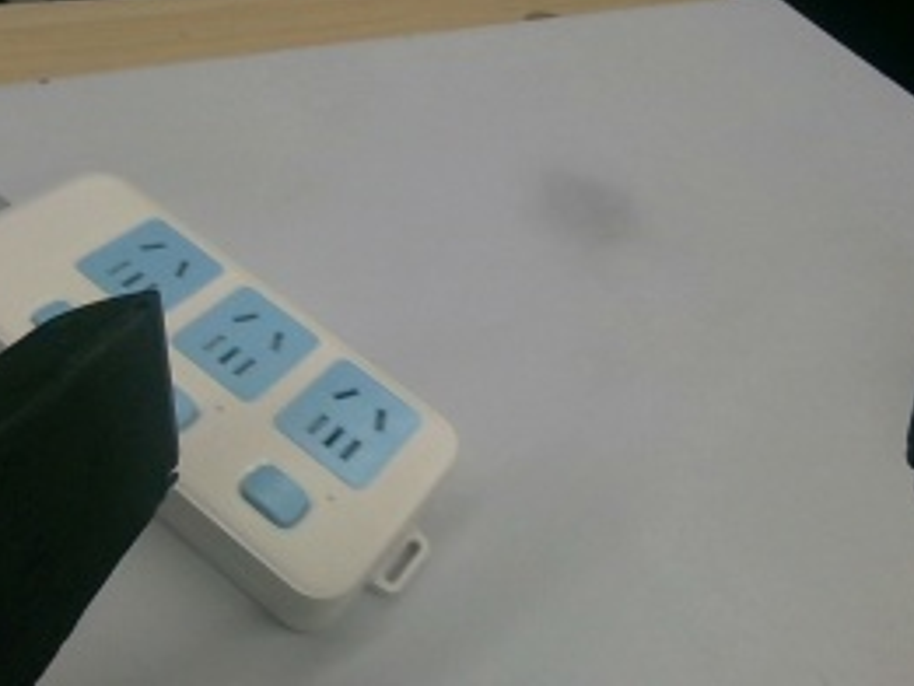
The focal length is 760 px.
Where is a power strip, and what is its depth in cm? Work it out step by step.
Position in the image: (204, 379)
Edge pixels: (7, 206), (416, 568)
Span in pixels = sqrt((416 - 7)^2 + (568 - 206)^2) = 546 px
Physical span: about 17.7 cm
Depth = focal length * physical span / span in pixels = 760 * 17.7 / 546 = 24.6 cm
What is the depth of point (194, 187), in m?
0.318
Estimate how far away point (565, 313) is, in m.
0.331
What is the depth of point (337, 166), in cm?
35.3
